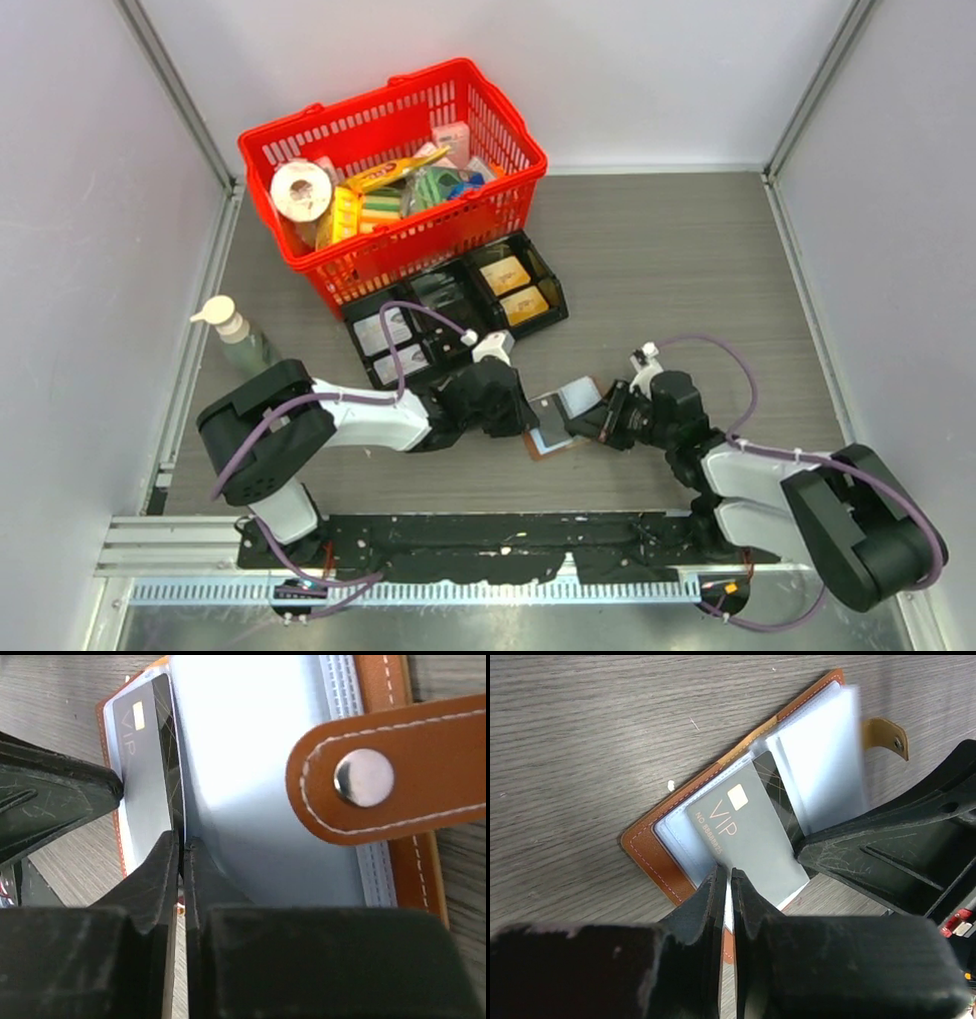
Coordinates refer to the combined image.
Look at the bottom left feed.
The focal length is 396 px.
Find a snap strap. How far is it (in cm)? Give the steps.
Location: (389, 781)
Edge pixels: (385, 711), (408, 835)
Size in the image = sqrt((408 - 385)^2 + (835 - 711)^2) = 126 px
Actual size ≈ 2.0 cm
Depth = focal length * actual size / size in the image = 396 * 2.0 / 126 = 6.3 cm
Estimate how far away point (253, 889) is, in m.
0.12
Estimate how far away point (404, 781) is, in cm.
6.3
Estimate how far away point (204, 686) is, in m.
0.12
